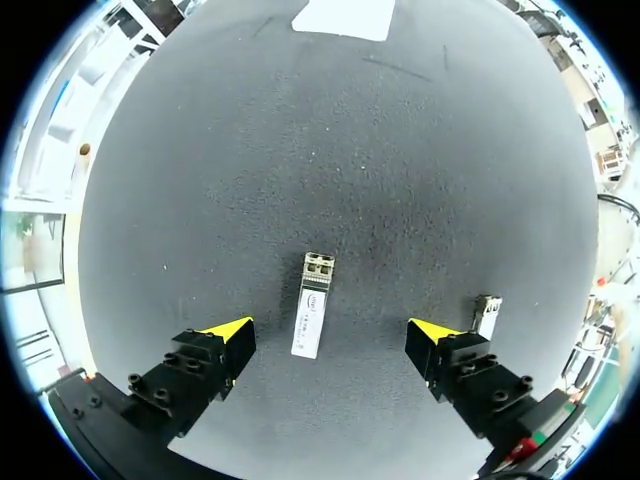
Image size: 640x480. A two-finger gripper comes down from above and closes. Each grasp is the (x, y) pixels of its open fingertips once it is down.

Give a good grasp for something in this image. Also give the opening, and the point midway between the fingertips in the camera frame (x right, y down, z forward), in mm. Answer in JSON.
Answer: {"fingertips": [[278, 302], [345, 315]], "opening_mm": 36, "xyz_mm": [-10, 34, 107]}

